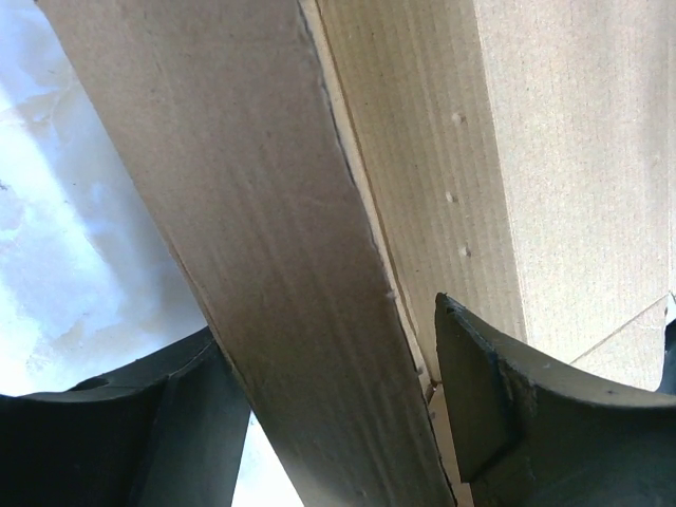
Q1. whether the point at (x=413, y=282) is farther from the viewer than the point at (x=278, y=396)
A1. Yes

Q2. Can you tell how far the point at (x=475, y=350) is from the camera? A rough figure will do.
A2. About 4 in

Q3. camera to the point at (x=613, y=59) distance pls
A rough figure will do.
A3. About 6 in

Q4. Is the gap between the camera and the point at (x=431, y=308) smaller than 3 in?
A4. No

